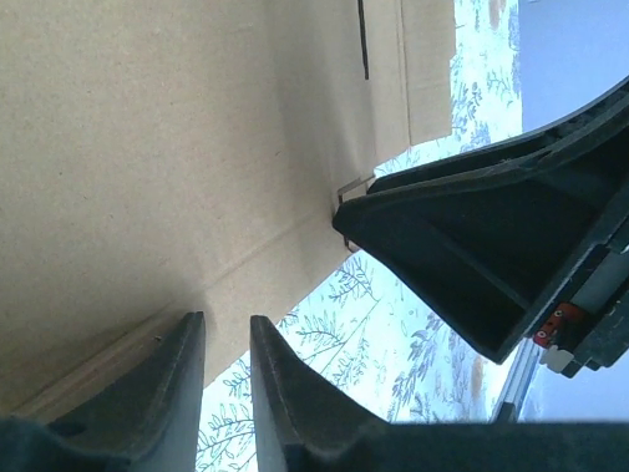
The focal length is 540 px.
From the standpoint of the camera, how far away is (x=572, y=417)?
2.494ft

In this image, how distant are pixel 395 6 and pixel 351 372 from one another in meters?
0.175

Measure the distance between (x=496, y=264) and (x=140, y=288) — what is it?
0.117 metres

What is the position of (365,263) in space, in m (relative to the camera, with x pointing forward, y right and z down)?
(0.254, 0.023, 0.013)

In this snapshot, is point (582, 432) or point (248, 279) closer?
point (582, 432)

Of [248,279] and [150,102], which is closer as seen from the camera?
[150,102]

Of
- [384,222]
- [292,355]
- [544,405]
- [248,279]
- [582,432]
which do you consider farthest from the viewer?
[544,405]

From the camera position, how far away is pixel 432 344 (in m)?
0.347

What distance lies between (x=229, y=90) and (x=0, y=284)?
0.295 ft

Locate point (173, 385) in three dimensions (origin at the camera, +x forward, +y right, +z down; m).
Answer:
(0.094, -0.026, 0.027)

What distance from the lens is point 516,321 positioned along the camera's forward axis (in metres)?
0.183

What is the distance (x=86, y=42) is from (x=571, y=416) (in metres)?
0.809

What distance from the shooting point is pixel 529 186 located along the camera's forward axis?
0.567 feet

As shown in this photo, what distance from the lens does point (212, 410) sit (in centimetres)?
15.6

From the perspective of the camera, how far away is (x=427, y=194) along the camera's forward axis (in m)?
0.191

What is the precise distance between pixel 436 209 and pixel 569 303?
0.050 m

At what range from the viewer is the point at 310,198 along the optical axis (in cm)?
20.3

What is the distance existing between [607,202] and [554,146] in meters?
0.022

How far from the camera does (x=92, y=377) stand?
4.56 inches

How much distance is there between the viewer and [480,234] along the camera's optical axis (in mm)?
187

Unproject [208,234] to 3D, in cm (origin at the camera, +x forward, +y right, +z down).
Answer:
(15.2, -3.1, 0.0)

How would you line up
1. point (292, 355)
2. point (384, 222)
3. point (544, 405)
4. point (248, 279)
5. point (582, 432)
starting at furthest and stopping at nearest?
point (544, 405)
point (384, 222)
point (248, 279)
point (292, 355)
point (582, 432)
